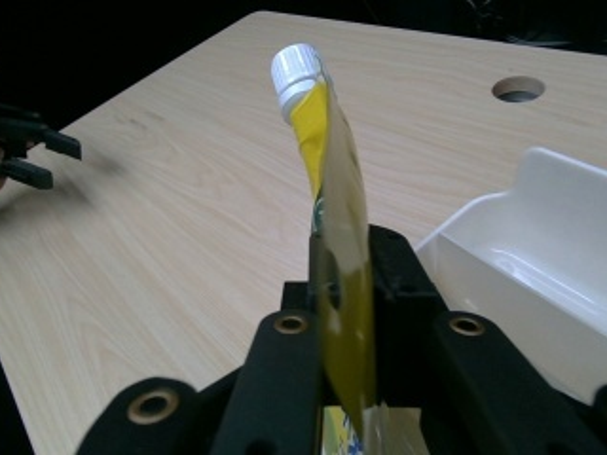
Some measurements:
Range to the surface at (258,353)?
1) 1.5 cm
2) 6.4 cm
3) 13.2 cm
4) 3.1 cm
2
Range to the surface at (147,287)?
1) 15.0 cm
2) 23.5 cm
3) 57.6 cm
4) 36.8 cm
4
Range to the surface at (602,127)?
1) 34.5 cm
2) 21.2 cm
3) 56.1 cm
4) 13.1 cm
1
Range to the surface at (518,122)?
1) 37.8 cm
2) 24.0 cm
1
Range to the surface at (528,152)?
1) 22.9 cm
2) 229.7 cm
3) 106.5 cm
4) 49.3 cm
1
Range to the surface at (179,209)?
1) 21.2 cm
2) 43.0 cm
2
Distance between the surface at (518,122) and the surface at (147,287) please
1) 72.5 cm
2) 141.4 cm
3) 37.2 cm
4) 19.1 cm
3
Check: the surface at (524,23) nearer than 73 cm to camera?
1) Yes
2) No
2
